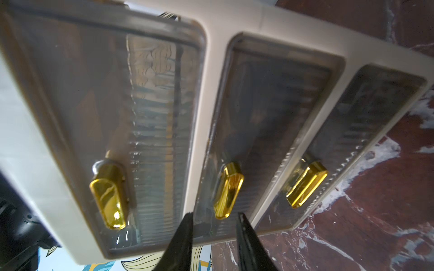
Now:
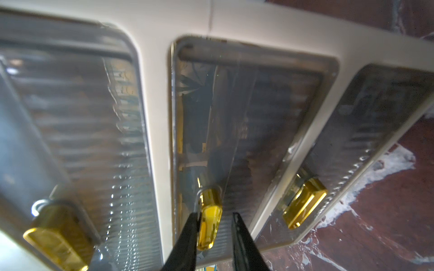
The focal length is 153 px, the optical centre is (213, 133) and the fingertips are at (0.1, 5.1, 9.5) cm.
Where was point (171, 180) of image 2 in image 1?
[205, 151]
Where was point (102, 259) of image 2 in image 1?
[132, 222]
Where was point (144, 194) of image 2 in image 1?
[179, 164]
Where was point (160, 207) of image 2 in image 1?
[191, 176]
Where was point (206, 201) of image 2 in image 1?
[229, 171]
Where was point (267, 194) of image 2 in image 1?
[276, 174]
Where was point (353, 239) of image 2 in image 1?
[346, 221]
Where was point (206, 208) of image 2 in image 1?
[230, 177]
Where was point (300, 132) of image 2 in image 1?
[309, 118]
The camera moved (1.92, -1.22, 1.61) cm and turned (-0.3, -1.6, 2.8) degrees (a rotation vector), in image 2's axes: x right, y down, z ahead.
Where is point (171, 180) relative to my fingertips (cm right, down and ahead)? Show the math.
Same point in image 1: (205, 151)
Lens distortion: small
With the camera's turn undone = (205, 151) rotated by (0.3, 1.6, -2.8) degrees = (210, 150)
Parallax in x = 210 - 171 = 39 px
Pixels from centre = 210 - 213 = -3 px
Depth = (focal length * move right - pixels from centre * move ahead) / parallax = (153 * 1.92 - (-3) * 1.61) / 39 = (293.76 - (-4.83)) / 39 = 298.59 / 39 = 7.7 cm
Right of the camera ~ -2.1 cm
Down from the camera ~ 2.2 cm
Offset = (right, down, depth) - fingertips = (-2.1, 2.2, 7.7) - (0.1, 5.1, 9.5) = (-2.2, -2.9, -1.8) cm
If I closed now, would that point be between the fingertips? no
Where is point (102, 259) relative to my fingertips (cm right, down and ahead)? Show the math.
Same point in image 1: (132, 222)
Lens distortion: small
With the camera's turn undone = (132, 222) rotated by (0.3, 1.6, -2.8) degrees = (142, 223)
Parallax in x = 142 - 102 = 40 px
Pixels from centre = 142 - 213 = -71 px
Depth = (focal length * move right - pixels from centre * move ahead) / parallax = (153 * 1.92 - (-71) * 1.61) / 40 = (293.76 - (-114.31)) / 40 = 408.07 / 40 = 10.2 cm
Right of the camera ~ -7.4 cm
Down from the camera ~ 7.9 cm
Offset = (right, down, depth) - fingertips = (-7.4, 7.9, 10.2) - (0.1, 5.1, 9.5) = (-7.5, 2.8, 0.7) cm
If I closed now, would that point be between the fingertips? no
